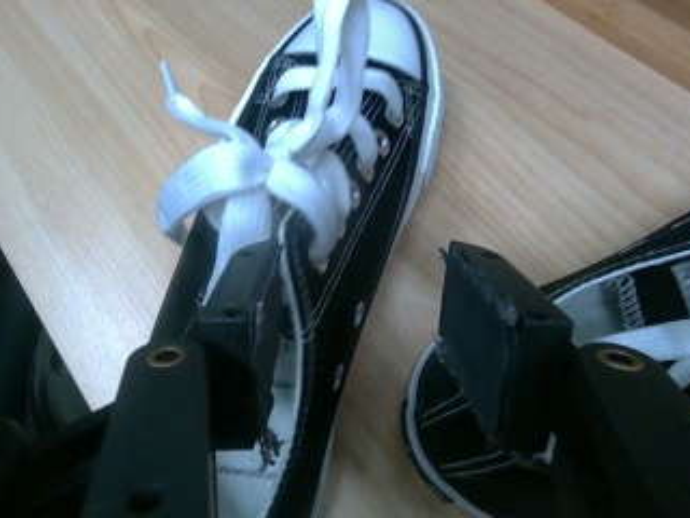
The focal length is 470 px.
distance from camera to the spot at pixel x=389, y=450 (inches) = 6.9
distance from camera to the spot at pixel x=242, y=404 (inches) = 3.0
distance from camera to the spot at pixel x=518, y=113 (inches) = 9.2
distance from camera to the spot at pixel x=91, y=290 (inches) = 7.9
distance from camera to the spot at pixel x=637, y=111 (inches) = 9.1
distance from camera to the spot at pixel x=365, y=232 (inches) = 6.1
